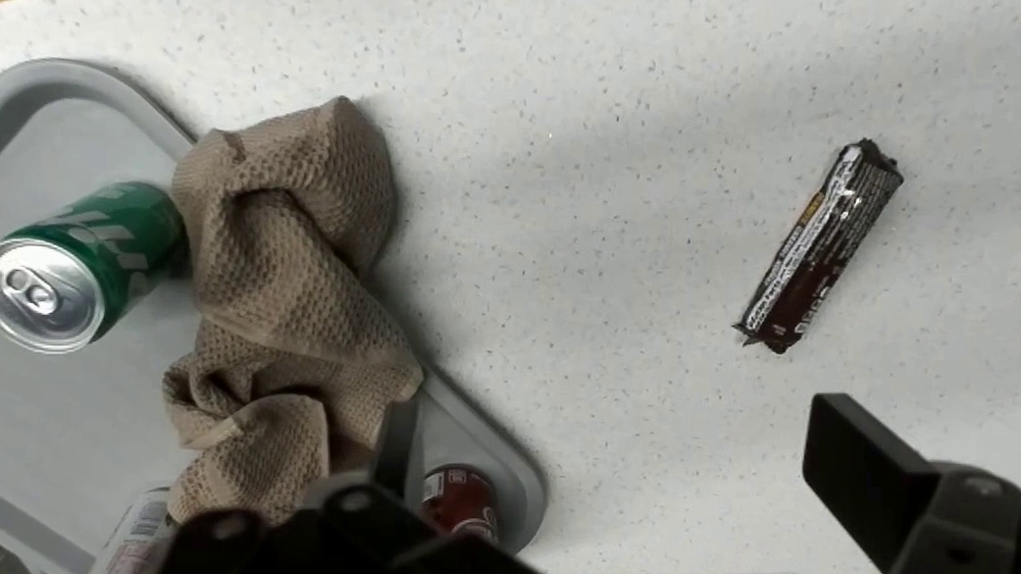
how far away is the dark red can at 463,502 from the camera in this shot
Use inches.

approximately 17.6 in

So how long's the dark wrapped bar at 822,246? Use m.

approximately 0.121 m

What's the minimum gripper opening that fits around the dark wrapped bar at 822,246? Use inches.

approximately 1.4 in

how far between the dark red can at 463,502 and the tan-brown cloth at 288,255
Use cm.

approximately 19.0 cm

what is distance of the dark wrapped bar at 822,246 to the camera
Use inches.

approximately 15.6 in

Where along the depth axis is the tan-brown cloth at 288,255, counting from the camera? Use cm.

approximately 35.6 cm

